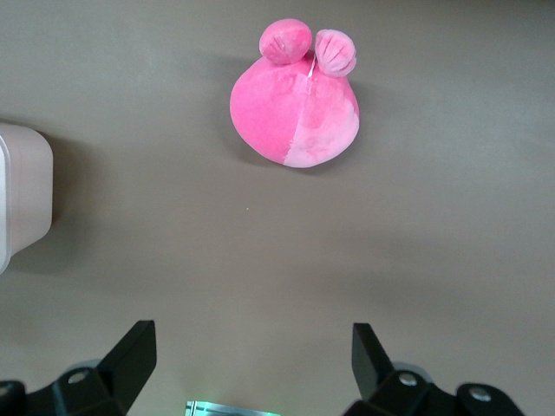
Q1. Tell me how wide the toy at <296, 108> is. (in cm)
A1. 17.0 cm

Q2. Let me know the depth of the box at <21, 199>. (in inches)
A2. 18.4 in

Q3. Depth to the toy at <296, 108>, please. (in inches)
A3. 16.4 in

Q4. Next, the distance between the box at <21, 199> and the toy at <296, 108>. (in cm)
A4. 40.4 cm

